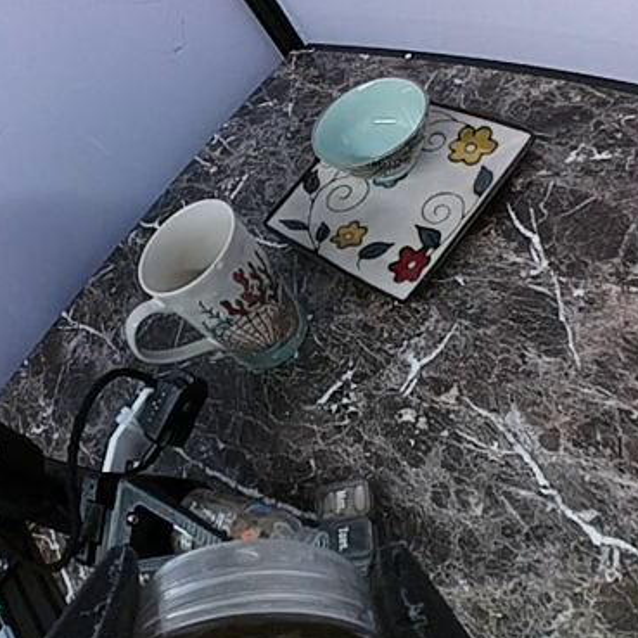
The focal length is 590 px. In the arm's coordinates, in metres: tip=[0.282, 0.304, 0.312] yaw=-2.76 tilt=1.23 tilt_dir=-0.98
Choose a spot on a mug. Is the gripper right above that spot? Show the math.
Mug: pixel (242, 324)
Spot straight below the gripper: (257, 574)
Error right in the picture ≈ -0.147 m
Error up in the picture ≈ 0.257 m
Picture right, in the arm's axes = (cos(yaw), sin(yaw)) = (cos(-2.76), sin(-2.76)) = (-0.928, -0.372)
Picture up, in the arm's axes = (-sin(yaw), cos(yaw)) = (0.372, -0.928)
Move = error right × picture right + error up × picture up = -0.147 × (-0.928, -0.372) + 0.257 × (0.372, -0.928) = (0.232, -0.184) m
Goal = tip + move = (0.282, 0.304) + (0.232, -0.184) = (0.514, 0.120) m
Length of the move = √(0.232² + (-0.184)²) = 0.296 m
Lined up (within 0.02 m)? 0.296 ≥ 0.02, so no
